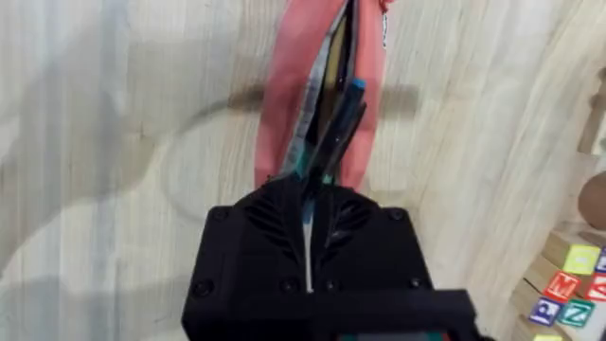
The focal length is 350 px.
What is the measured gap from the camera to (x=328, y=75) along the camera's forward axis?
0.731ft

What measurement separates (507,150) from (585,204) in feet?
0.319

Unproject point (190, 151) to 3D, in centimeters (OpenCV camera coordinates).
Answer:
(-10.9, -1.3, 32.5)

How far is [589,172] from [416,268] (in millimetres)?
327

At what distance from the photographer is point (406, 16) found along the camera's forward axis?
0.993 feet

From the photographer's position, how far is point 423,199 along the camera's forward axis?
1.132 feet

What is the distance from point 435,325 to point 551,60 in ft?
1.049

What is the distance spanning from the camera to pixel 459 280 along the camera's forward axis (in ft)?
1.212

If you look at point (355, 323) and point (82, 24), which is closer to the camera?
point (355, 323)

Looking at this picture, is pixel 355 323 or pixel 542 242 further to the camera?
pixel 542 242

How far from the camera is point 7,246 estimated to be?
1.125 feet

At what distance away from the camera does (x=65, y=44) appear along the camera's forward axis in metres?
0.298

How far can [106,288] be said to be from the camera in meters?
0.358

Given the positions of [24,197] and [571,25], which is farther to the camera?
[24,197]

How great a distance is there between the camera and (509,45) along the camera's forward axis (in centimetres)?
31.2

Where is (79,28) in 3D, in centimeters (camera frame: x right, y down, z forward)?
(-19.5, -11.7, 29.6)

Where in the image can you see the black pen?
(338,123)

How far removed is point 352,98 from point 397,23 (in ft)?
0.518
